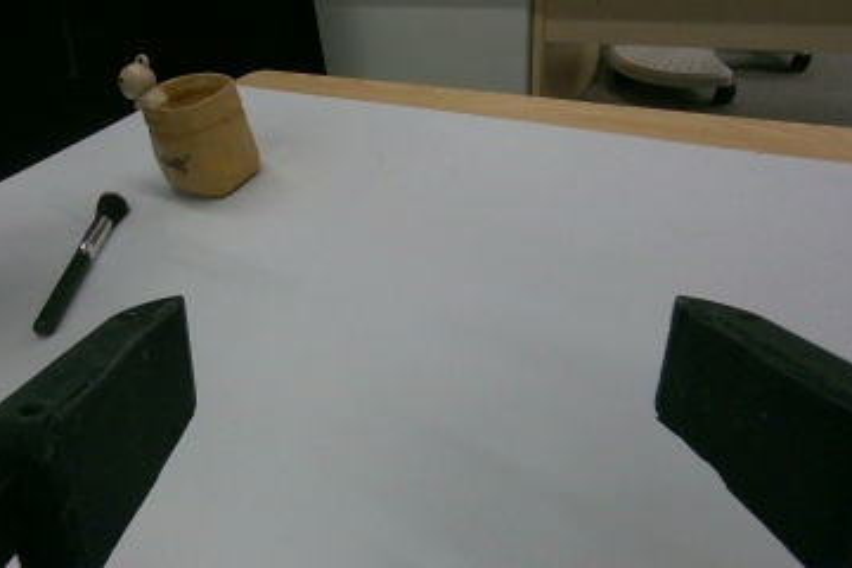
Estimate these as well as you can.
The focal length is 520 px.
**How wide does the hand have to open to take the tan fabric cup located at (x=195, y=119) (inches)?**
3.0 inches

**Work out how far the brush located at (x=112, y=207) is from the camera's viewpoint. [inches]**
16.1 inches

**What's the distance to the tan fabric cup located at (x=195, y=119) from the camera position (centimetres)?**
37.2 centimetres

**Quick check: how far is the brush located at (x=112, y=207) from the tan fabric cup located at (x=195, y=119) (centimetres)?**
10.6 centimetres

